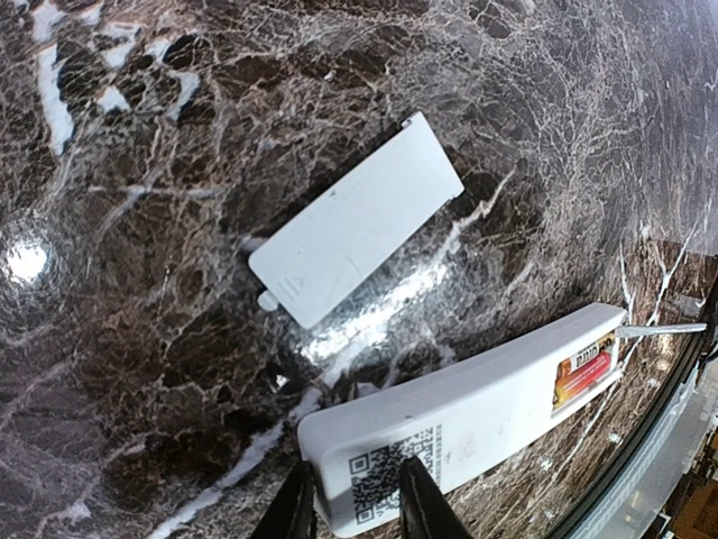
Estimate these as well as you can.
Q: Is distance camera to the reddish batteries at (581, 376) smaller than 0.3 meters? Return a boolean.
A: true
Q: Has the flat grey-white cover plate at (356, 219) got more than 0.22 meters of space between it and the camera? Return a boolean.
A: false
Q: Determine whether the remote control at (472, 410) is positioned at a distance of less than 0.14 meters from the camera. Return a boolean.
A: true
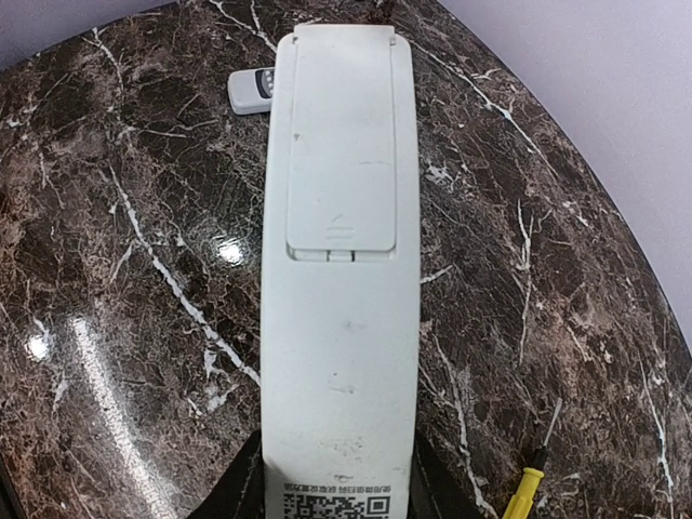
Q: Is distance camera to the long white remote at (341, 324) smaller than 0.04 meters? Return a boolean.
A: false
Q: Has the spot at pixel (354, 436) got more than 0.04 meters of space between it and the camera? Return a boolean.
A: true
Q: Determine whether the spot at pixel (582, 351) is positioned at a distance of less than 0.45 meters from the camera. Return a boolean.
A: true
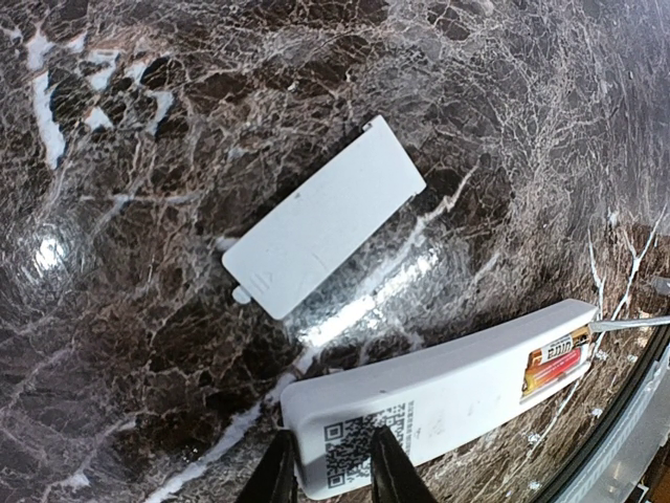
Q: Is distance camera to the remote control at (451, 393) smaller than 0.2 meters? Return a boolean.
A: true
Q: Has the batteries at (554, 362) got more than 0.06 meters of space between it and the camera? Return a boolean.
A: true
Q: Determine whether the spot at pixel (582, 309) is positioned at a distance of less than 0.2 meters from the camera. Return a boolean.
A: true
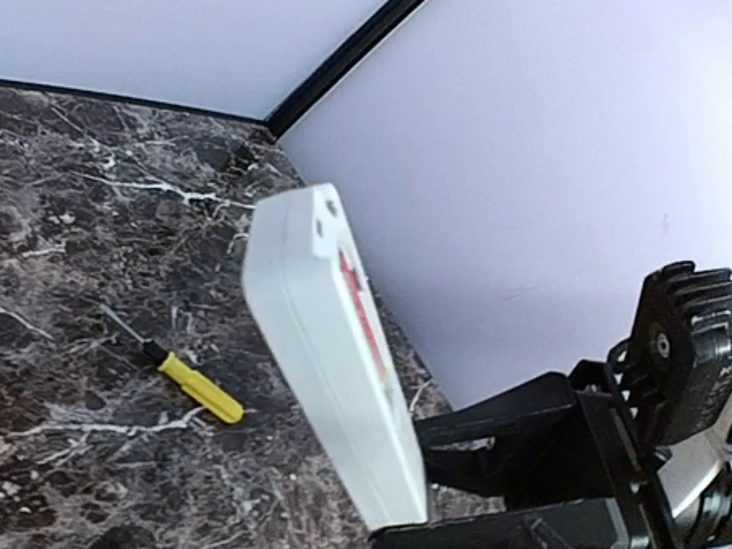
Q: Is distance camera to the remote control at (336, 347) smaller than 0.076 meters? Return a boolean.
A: false
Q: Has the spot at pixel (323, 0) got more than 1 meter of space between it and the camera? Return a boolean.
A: false
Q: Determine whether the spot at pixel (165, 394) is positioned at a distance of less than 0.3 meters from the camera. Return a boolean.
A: false
